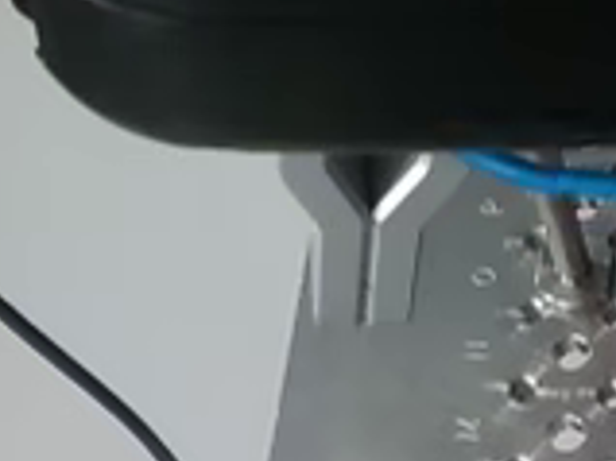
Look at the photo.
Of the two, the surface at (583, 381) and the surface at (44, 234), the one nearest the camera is the surface at (583, 381).
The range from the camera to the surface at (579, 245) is 27.7 cm.
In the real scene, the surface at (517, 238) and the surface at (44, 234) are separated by 88.1 cm, point to point.
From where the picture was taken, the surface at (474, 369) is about 28.8 cm away.
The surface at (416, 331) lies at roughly 29.8 cm from the camera.
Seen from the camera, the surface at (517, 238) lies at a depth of 30.1 cm.
